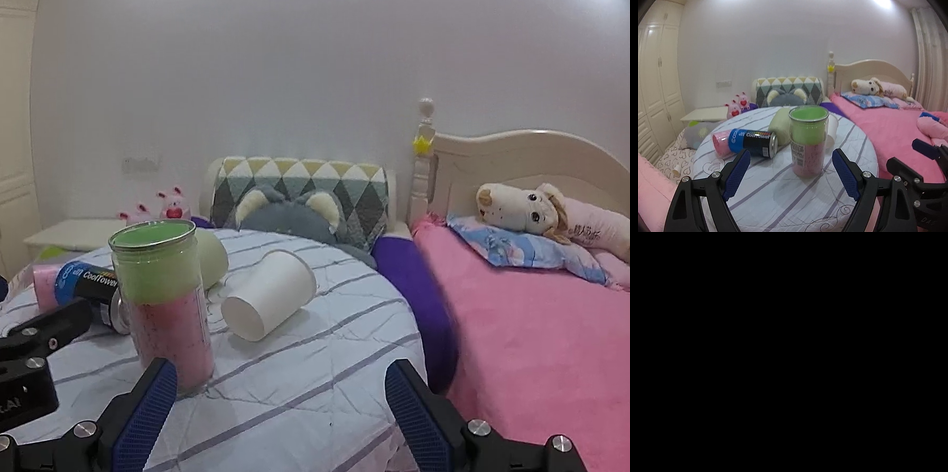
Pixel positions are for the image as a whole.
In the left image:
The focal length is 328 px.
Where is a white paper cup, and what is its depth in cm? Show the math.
Pixel: (270, 295)
Opposite edges: (227, 327), (305, 263)
Span in pixels = √((305 − 227)² + (327 − 263)²) = 101 px
Real span ≈ 10.4 cm
Distance = focal length × real span / span in pixels = 328 × 10.4 / 101 = 33.8 cm
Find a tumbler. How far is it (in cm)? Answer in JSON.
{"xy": [167, 313], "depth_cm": 22.4}
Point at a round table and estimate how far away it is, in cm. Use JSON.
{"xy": [296, 392], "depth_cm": 25.5}
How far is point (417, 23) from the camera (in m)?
0.910
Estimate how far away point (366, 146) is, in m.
1.198
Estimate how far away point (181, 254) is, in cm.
21.7
